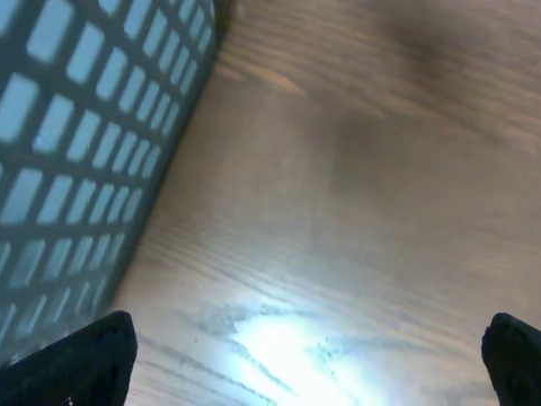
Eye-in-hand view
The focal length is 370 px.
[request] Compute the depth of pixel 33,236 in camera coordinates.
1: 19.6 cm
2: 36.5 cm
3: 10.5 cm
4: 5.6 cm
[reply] 1
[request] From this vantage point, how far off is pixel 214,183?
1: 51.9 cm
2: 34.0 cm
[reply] 2
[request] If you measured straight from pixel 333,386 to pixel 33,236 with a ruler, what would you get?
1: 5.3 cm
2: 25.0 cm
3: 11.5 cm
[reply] 2
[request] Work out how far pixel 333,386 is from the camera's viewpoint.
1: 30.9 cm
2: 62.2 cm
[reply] 1
